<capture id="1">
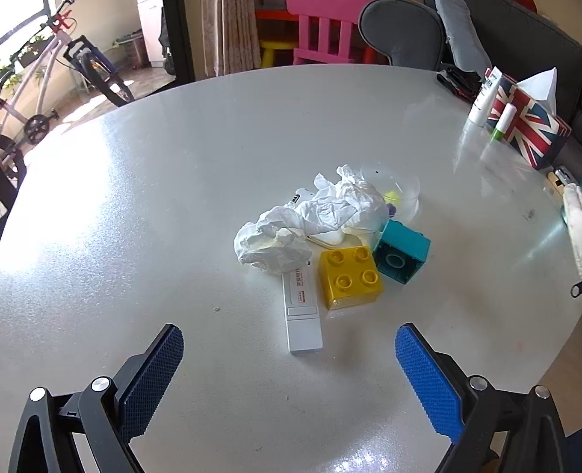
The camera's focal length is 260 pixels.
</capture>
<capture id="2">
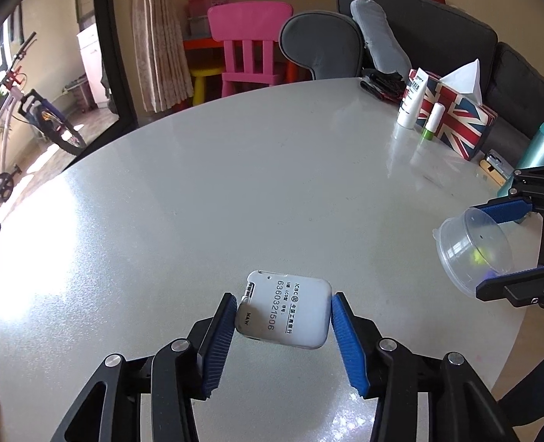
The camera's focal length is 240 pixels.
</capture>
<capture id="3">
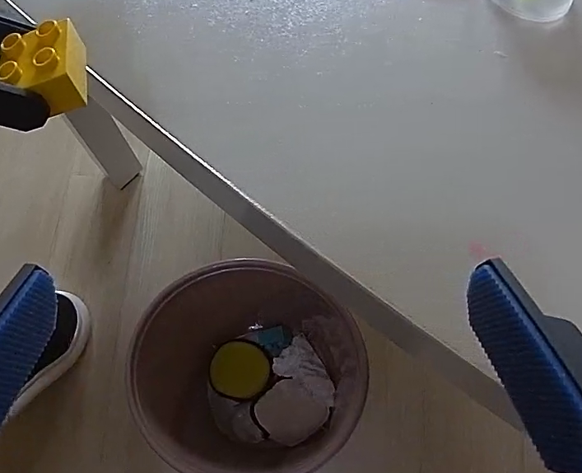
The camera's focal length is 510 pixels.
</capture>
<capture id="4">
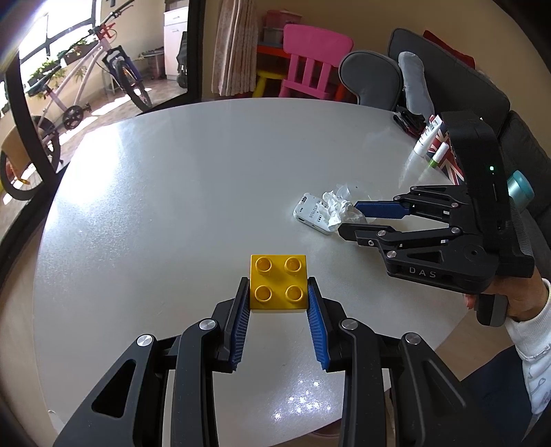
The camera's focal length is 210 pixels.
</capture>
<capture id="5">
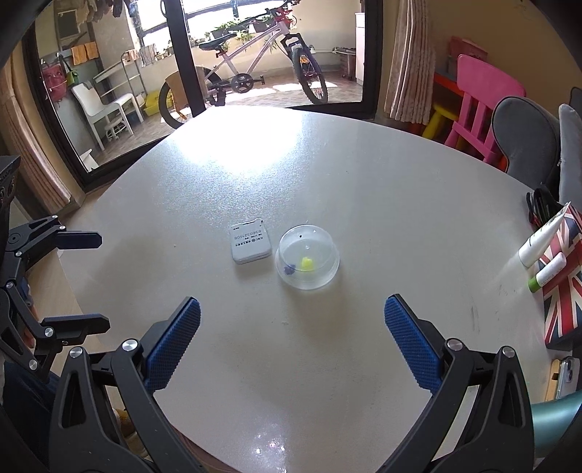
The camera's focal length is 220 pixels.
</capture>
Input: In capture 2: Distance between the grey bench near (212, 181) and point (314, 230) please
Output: 11.6 cm
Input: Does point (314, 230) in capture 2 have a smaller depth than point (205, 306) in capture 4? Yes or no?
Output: No
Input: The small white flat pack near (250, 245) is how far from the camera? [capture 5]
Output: 22.0 cm
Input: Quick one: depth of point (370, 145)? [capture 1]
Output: 25.4 cm
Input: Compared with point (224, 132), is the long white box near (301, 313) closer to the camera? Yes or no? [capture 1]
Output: Yes
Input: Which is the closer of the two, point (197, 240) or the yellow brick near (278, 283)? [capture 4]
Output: The yellow brick near (278, 283)
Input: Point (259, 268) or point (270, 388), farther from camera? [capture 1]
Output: Point (259, 268)
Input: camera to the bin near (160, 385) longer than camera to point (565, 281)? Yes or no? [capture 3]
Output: Yes
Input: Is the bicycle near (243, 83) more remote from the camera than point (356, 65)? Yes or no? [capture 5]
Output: No
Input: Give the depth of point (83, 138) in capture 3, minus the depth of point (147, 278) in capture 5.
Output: 41.1 cm
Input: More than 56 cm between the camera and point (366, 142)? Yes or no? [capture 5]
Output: No
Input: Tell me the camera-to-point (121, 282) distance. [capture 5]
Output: 21.3 cm
